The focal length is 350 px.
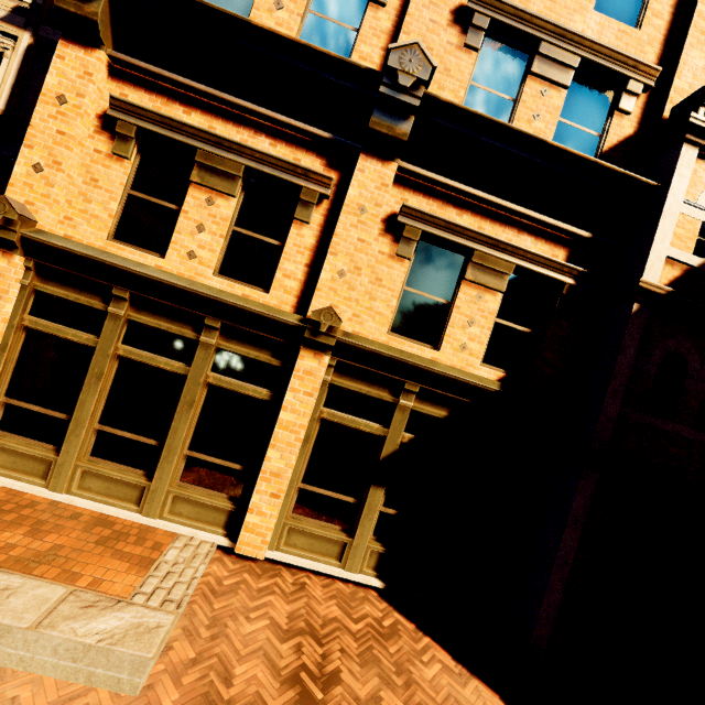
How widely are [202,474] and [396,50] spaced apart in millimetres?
7469

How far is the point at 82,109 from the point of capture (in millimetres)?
5578

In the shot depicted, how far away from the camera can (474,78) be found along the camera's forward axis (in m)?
6.53

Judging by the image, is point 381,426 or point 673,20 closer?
point 381,426

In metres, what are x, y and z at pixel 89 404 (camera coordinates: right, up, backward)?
(-4.24, -0.84, -5.69)

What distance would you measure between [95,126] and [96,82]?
636 millimetres

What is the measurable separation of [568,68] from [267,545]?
32.8 feet

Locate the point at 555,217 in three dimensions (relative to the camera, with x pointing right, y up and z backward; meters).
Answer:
(3.81, 2.53, -6.61)

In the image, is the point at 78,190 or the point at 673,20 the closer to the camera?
the point at 78,190

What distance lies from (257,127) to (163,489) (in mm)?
6313

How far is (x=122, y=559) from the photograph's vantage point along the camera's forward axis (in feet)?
16.0

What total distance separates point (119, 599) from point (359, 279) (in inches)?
212

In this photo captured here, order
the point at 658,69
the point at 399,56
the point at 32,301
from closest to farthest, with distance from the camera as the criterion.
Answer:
1. the point at 399,56
2. the point at 32,301
3. the point at 658,69

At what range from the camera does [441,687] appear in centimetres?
460

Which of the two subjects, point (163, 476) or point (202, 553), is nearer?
point (202, 553)

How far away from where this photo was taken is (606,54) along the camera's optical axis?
6.43 metres

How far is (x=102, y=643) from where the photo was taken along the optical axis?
11.9 ft

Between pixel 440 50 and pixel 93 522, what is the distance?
982 centimetres

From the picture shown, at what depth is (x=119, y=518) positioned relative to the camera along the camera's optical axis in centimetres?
568

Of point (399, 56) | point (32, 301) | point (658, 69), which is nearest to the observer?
point (399, 56)

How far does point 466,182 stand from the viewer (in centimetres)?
645

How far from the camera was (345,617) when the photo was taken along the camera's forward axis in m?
5.29

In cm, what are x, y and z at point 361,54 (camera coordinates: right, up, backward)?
(16, 517, -612)
